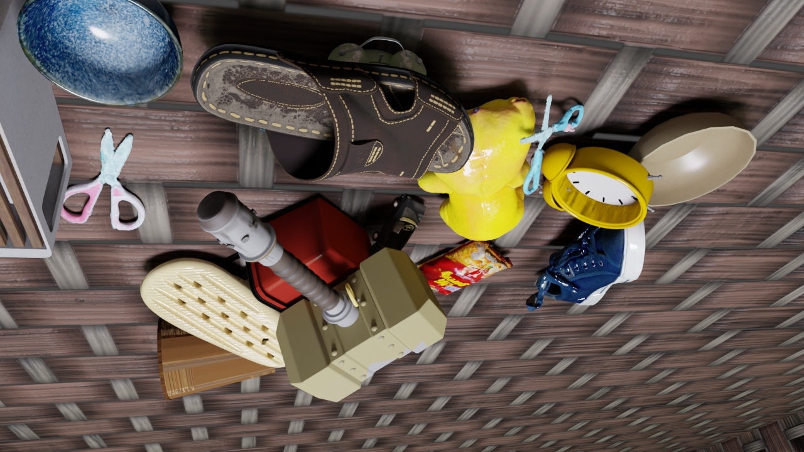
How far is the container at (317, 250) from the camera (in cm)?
76.4
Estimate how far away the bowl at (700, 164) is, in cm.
70.8
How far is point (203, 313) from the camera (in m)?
0.814
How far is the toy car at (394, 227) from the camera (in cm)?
75.5
